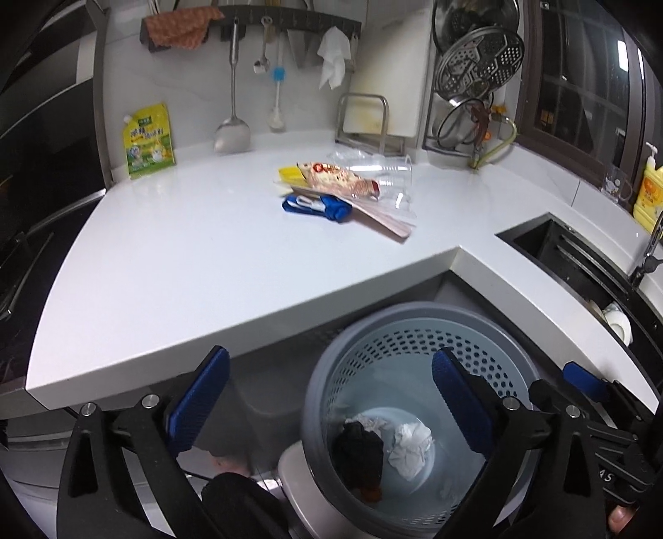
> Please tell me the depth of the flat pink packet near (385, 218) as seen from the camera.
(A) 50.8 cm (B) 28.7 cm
B
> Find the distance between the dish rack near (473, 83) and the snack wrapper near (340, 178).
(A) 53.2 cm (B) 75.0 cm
A
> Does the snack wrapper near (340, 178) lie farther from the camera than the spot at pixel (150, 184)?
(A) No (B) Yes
A
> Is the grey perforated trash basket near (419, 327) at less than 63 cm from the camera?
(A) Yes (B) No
A
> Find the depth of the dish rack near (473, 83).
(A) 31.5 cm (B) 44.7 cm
B
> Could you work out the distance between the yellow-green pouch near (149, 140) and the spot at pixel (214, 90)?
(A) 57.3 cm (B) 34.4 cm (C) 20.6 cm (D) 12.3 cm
C
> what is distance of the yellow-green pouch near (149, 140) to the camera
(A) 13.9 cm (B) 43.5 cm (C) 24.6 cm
B
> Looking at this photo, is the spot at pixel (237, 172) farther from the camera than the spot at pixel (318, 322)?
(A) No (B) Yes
B
